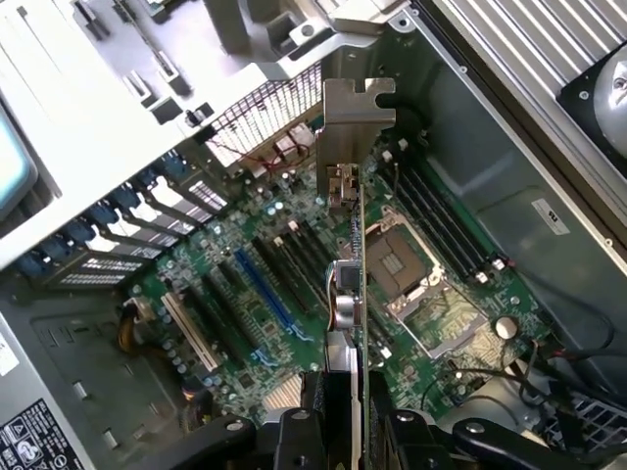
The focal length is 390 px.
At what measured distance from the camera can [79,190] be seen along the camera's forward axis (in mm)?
243

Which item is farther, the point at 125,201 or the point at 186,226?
the point at 186,226

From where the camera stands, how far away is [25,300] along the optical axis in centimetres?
26.6

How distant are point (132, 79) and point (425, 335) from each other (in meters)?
0.404

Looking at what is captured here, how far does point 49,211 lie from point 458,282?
34.2 centimetres

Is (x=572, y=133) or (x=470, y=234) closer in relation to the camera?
(x=470, y=234)

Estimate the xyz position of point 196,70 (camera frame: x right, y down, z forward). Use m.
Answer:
(-0.130, -0.190, 0.430)

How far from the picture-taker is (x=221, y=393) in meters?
0.371

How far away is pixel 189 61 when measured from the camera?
43.1cm

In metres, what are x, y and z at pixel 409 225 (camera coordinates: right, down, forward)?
(0.097, -0.014, 0.384)

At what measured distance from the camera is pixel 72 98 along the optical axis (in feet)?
1.440

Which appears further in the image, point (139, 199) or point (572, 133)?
point (572, 133)

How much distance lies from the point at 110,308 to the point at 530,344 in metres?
0.397

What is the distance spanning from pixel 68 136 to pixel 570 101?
0.555 metres

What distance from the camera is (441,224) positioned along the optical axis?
38.2 centimetres

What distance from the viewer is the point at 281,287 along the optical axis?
382mm

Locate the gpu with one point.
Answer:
(346,285)

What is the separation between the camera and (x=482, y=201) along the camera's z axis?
0.345m
